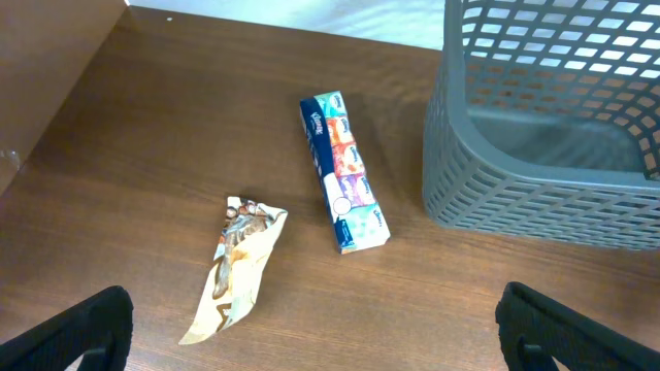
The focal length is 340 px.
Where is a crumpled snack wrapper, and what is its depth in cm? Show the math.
Location: (240, 267)
Edge pixels: (214, 333), (258, 203)
Size in pixels = sqrt((258 - 214)^2 + (333 - 203)^2) = 137 px
Physical size: about 18.2 cm
Distance from the camera = focal length * physical size / size in pixels = 340 * 18.2 / 137 = 45.2 cm
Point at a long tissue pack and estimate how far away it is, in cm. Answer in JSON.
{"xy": [343, 170], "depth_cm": 51.0}
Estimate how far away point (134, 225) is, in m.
0.53
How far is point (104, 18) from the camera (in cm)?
69.1
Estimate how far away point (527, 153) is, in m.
0.57
